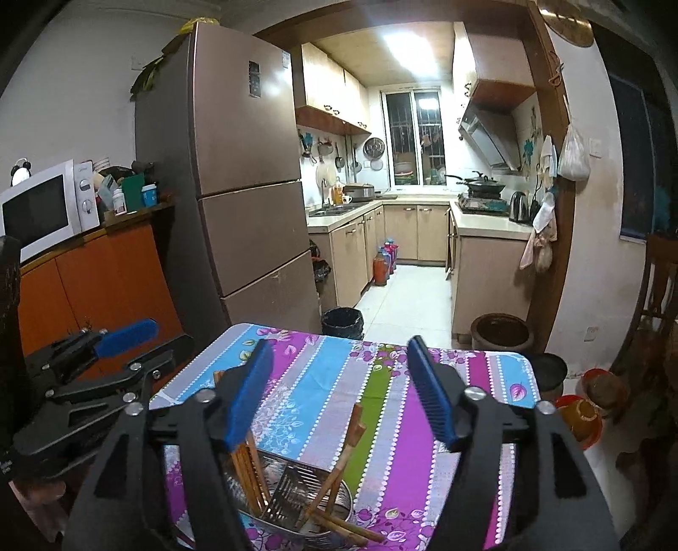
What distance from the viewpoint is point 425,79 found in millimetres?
2327

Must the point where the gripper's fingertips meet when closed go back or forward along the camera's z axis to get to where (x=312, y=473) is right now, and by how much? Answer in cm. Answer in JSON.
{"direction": "forward", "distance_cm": 7.5}

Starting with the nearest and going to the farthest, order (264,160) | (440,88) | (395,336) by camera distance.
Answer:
(264,160) → (395,336) → (440,88)

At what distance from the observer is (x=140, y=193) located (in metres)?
0.678

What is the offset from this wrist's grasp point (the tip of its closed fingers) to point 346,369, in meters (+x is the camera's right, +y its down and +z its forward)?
(0.012, 0.144, 0.381)

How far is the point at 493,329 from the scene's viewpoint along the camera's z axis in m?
1.338

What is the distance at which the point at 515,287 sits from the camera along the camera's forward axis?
130.8 cm

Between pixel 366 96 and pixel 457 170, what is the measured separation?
146.8 centimetres

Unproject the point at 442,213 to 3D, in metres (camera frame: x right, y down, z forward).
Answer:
(1.114, -0.732, 2.633)

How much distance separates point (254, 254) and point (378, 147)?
2.721 metres

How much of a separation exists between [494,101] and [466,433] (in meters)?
2.013

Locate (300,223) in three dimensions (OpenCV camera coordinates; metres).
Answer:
(-0.185, -0.268, 1.183)

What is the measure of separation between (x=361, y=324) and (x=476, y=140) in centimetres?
203.9

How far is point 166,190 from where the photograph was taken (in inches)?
31.29

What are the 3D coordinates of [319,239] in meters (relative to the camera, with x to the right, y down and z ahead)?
(-0.139, -0.273, 1.696)

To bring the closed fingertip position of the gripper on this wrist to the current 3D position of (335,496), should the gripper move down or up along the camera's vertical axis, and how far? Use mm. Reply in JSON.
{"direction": "down", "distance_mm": 155}

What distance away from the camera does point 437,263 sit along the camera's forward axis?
2906 millimetres

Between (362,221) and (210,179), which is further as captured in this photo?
(362,221)

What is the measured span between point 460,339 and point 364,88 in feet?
9.733

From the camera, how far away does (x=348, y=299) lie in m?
2.040

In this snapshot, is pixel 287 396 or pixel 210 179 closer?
pixel 287 396

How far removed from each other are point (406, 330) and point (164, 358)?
1874 millimetres

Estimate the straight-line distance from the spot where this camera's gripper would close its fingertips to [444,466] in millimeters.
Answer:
314

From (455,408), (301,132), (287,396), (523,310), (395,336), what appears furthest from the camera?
(301,132)

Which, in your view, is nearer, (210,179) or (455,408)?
(455,408)

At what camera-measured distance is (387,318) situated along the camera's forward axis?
6.745 feet

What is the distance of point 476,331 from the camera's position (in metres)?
1.244
